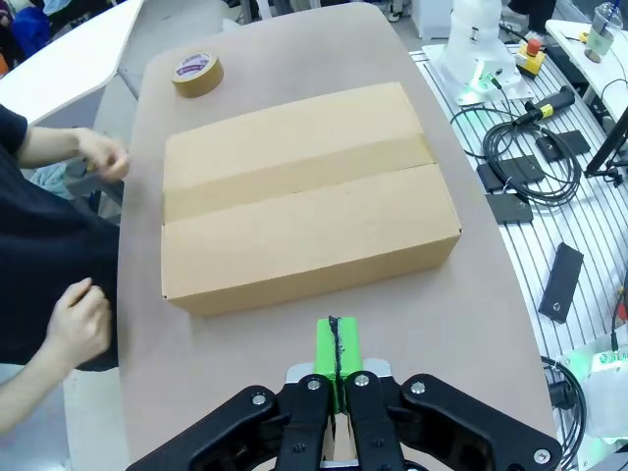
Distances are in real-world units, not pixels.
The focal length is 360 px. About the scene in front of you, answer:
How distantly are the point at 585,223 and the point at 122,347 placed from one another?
0.898m

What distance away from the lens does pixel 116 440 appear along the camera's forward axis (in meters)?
1.204

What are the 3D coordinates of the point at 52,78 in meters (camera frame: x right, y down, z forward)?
(-0.913, -0.569, 0.915)

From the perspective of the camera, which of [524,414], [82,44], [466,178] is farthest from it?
[82,44]

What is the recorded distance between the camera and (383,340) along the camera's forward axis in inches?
17.08

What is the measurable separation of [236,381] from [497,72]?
2.799 ft

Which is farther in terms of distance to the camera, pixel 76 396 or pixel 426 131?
pixel 76 396

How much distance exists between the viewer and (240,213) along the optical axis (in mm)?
414

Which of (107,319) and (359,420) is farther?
(107,319)

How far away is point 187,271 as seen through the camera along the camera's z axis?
395 millimetres

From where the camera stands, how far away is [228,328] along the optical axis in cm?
46.7

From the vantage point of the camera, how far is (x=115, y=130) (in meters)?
1.976

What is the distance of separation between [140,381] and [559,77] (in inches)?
47.52

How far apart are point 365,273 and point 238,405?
1.102 feet

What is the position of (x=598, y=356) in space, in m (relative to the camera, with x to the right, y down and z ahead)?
(0.515, 0.211, 0.464)

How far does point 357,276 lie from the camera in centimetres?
42.6

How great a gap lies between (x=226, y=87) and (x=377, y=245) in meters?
0.495

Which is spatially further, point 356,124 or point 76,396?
point 76,396

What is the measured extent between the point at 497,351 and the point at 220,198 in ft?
1.331

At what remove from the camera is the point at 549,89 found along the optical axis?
0.741 m

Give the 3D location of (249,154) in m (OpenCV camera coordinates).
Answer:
(-0.081, -0.111, 0.451)

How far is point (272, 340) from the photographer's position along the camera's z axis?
453mm

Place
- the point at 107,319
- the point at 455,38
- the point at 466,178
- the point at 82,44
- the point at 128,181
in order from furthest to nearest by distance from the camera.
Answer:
the point at 82,44, the point at 455,38, the point at 128,181, the point at 466,178, the point at 107,319
